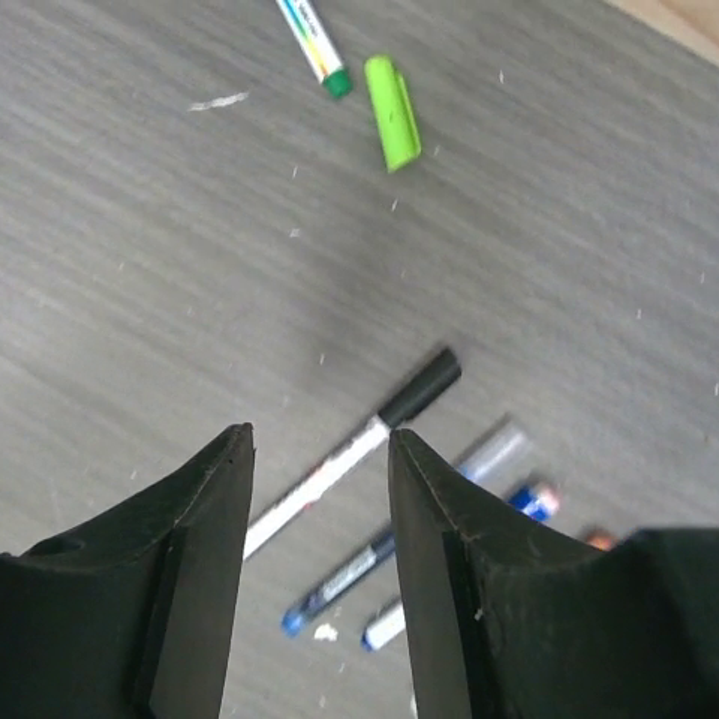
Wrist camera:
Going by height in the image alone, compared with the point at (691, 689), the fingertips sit higher.
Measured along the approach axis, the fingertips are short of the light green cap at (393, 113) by 0.14 m.
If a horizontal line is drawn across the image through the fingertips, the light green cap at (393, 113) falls above it.
